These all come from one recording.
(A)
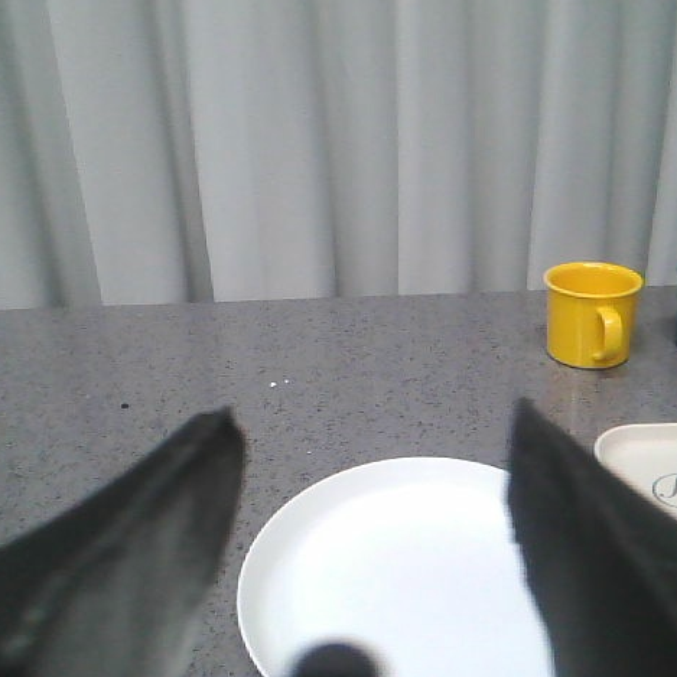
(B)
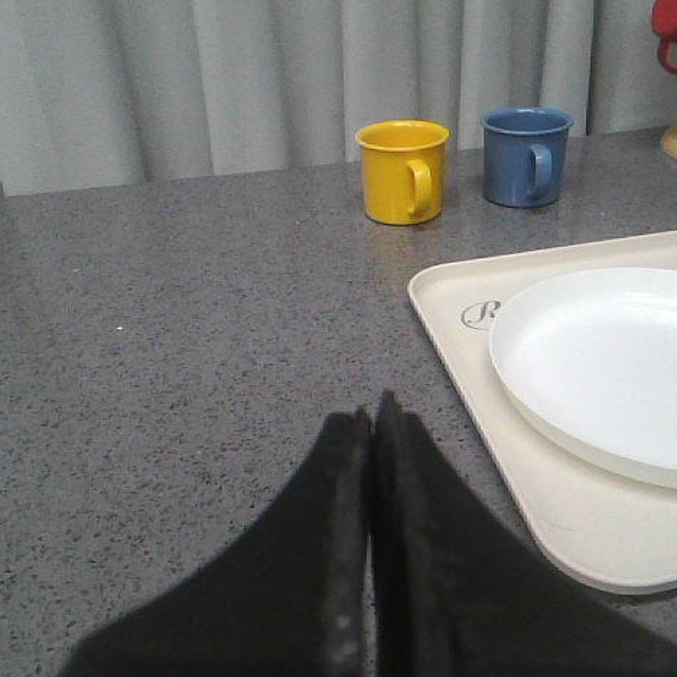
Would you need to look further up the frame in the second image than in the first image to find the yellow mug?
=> yes
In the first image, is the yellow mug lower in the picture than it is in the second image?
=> yes
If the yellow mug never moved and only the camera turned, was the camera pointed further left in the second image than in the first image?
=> no
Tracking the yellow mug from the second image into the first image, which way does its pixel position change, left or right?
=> right
